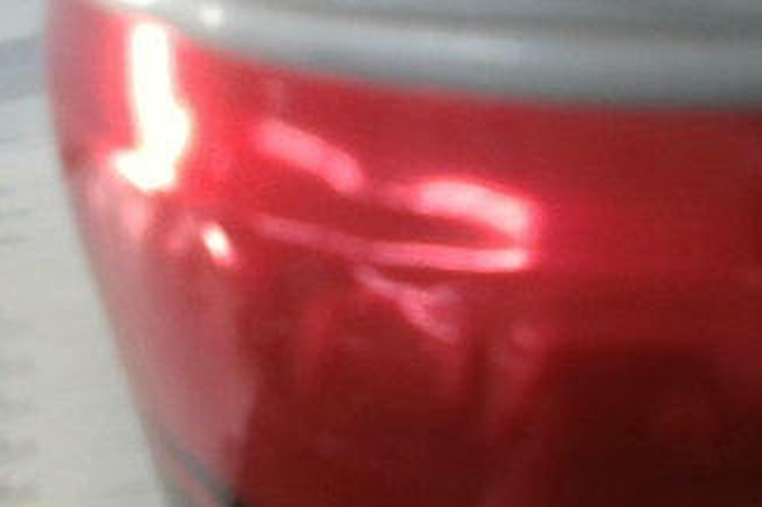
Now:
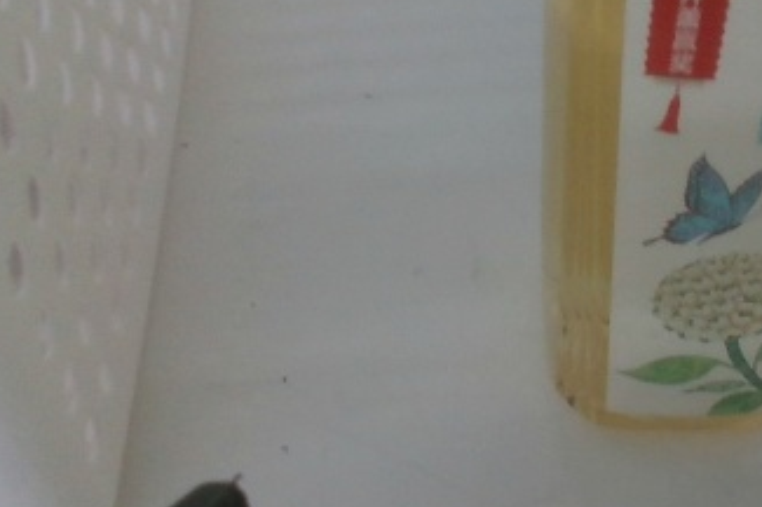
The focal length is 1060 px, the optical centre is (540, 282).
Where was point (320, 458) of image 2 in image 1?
out of view
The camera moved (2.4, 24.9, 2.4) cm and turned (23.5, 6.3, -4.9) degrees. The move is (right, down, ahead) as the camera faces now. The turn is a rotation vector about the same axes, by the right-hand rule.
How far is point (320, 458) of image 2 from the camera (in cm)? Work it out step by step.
Same point in image 1: out of view, so can't triangulate
Depth by eye ≈ 23.2 cm
